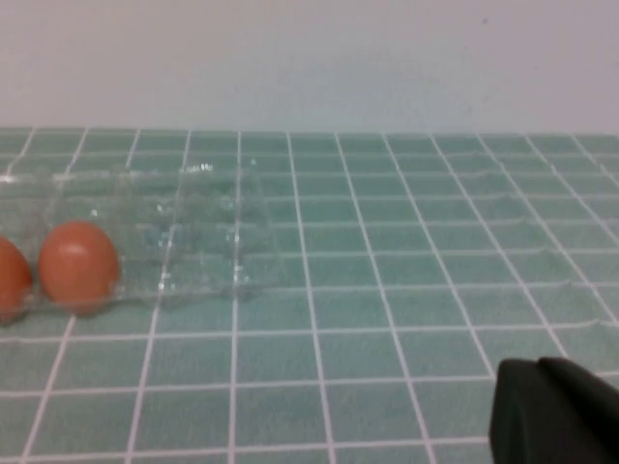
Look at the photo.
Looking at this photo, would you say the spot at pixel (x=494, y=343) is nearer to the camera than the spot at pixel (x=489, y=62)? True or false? True
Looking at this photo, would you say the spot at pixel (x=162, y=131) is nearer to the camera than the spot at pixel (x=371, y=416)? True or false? False
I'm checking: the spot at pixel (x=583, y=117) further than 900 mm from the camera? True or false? False
